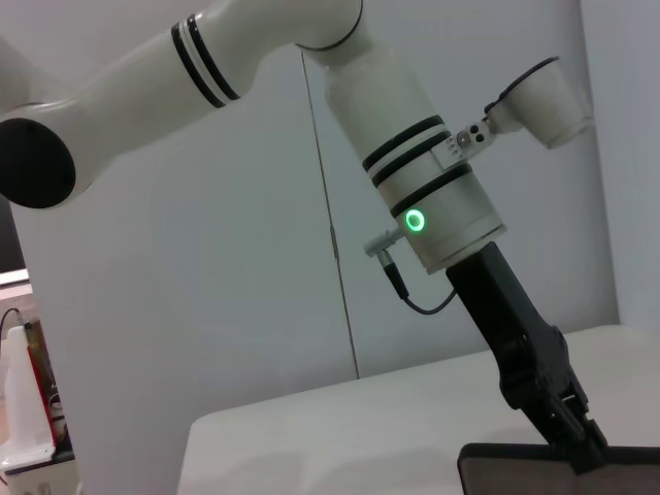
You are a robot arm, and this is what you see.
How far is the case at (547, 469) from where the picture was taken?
Approx. 40.2 cm

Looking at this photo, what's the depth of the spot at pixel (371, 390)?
Approx. 77.1 cm

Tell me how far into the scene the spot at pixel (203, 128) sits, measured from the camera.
Approx. 77.9 cm

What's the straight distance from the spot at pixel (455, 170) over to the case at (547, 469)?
Approx. 19.9 cm

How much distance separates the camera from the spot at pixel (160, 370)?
Approx. 81.0 cm

